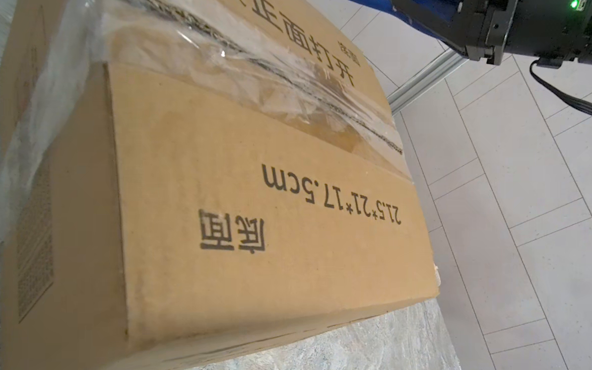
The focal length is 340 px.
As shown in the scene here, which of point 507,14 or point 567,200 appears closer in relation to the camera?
point 507,14

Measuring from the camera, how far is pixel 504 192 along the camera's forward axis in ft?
2.153

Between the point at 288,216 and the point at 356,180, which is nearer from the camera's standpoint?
the point at 288,216

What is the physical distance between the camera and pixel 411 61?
784 millimetres

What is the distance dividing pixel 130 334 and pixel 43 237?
3.39 inches

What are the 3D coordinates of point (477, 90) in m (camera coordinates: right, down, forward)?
(0.401, -0.189, 0.735)

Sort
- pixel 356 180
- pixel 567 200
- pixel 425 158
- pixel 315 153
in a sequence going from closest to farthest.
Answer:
pixel 315 153 → pixel 356 180 → pixel 567 200 → pixel 425 158

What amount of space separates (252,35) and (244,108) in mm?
43

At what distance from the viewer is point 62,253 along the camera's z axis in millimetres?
129

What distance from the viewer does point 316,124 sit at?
0.601 feet

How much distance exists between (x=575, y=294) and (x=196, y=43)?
709 millimetres

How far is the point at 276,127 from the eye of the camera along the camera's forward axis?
158mm

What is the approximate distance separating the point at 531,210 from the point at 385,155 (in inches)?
21.85

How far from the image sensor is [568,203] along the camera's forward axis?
1.880 feet

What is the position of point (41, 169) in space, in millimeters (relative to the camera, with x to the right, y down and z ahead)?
(-104, -4, 157)

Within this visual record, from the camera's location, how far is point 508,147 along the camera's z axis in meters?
0.668

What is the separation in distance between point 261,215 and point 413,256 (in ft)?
0.409

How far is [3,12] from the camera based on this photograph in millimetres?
323

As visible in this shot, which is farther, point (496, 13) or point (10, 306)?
point (496, 13)

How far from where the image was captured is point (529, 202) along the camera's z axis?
619mm

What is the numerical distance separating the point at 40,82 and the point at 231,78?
86 mm

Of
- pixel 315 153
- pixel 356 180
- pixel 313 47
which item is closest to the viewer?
pixel 315 153

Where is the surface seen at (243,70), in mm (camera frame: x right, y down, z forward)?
(-21, -43, 156)
